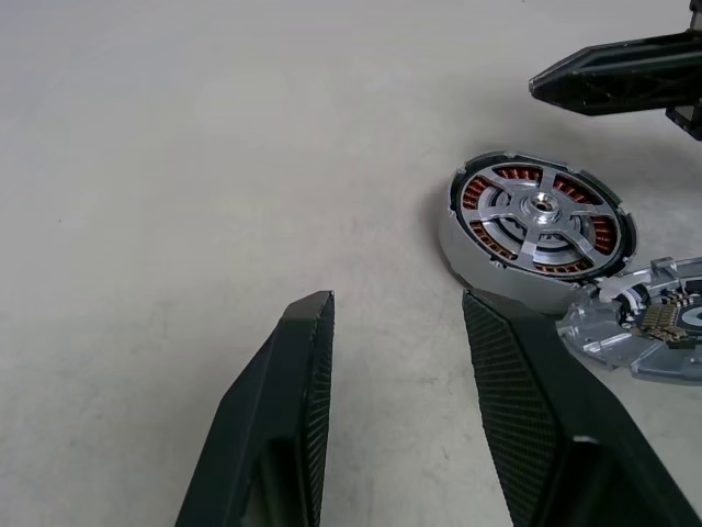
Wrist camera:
[request] Measure the spoked rotor located at <539, 214> to the lid located at <646, 331>, straight line. Answer in inches.
[reply] About 2.6 inches
[request] Measure the spot at <446, 133> to the spot at <407, 233>, straight line. Answer in inches.
[reply] About 3.5 inches
[request] Measure the spot at <625, 45> to the spot at <633, 294>, straight line. Answer in inches.
[reply] About 4.4 inches
[request] Measure the spot at <637, 58> to the spot at <206, 250>, straight line. Answer in inches.
[reply] About 8.2 inches
[request] Find the depth of the spoked rotor located at <539, 214>. Answer in inches.
[reply] About 7.8 inches
[request] Can you tell me which is farther away, the spot at <625, 45> or the lid located at <646, 331>?
[reply] The spot at <625, 45>
[request] When you look at this photo, can you tell me which of the two, the spot at <206, 250> or the spot at <33, 348>, is positioned farther away from the camera that took it?
[reply] The spot at <206, 250>
[request] How far into the scene is the spot at <407, 233>, counting from the camera? Answer in inches.
[reply] About 8.5 inches
